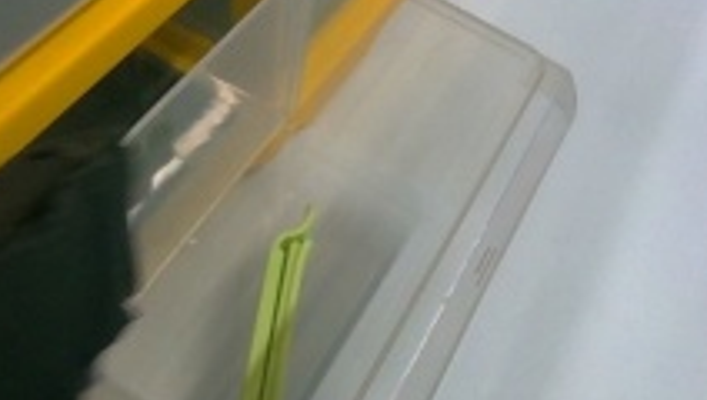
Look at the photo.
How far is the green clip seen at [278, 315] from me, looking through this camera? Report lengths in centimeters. about 20.2 centimeters
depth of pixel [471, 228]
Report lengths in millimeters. about 150 millimeters
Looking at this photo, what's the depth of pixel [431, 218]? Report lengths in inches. about 10.6 inches
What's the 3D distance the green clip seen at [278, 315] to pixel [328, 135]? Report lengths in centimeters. about 9.6 centimeters
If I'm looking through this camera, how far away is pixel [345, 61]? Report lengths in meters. about 0.217 meters
